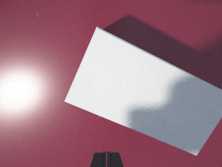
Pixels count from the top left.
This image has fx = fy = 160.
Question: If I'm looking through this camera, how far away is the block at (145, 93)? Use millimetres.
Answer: 107

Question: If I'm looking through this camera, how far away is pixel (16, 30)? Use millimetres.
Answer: 134

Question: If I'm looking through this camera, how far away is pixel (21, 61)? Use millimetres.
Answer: 140

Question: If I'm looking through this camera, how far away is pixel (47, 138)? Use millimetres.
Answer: 159

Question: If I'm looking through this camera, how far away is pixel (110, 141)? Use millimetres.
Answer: 164

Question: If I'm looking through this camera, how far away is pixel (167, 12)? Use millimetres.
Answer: 138

